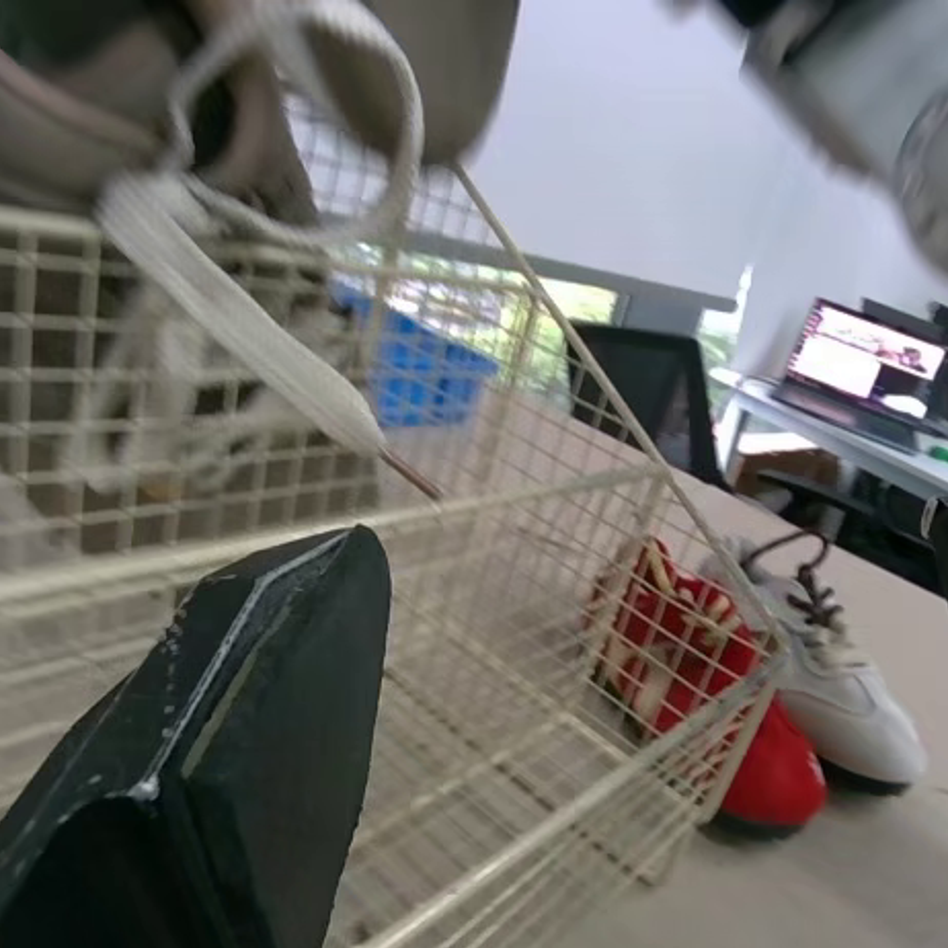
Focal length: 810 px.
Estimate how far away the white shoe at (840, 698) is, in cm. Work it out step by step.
Physical size ~ 11.9 cm
Edges: (777, 576), (890, 793)
Apparent size = sqrt((890 - 777)**2 + (793 - 576)**2) = 245 px
Distance = focal length * physical size / apparent size = 810 * 11.9 / 245 = 39.3 cm
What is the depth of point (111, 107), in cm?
16.1
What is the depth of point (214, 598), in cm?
7.1
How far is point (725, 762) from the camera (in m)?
0.289
